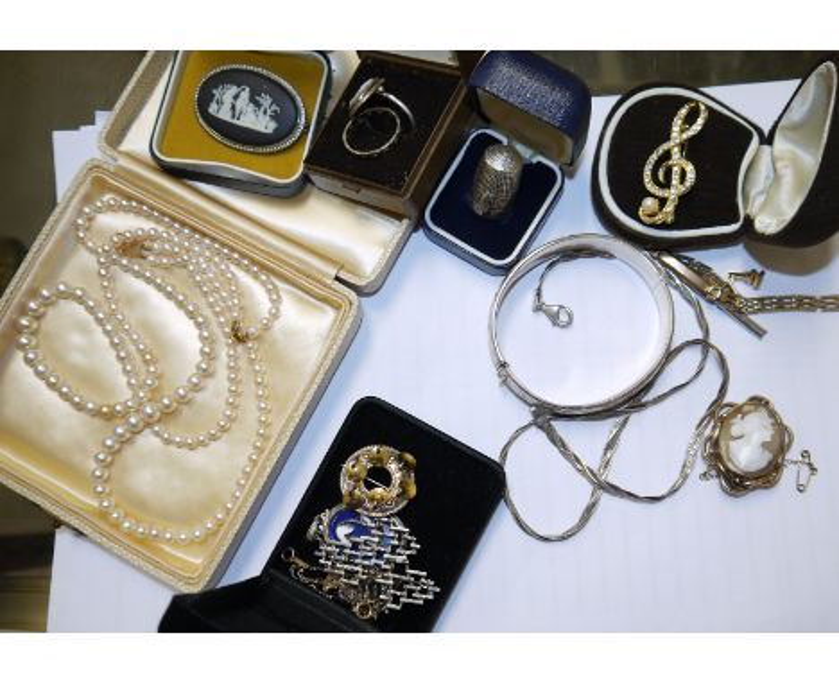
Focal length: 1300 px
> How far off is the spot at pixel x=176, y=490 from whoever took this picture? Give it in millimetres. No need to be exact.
Approx. 467 millimeters.
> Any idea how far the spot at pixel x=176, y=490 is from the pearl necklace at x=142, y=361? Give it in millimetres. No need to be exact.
Approx. 49 millimeters.
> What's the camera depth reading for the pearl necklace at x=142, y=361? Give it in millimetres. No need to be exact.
Approx. 475 millimeters.
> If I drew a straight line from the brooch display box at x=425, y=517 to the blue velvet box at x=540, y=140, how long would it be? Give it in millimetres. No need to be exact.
Approx. 140 millimeters.
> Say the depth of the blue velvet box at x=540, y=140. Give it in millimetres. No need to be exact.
Approx. 467 millimeters.
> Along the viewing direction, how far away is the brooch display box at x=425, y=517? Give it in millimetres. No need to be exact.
Approx. 459 millimeters.
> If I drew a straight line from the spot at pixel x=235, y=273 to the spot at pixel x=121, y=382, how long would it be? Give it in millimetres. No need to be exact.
Approx. 58 millimeters.
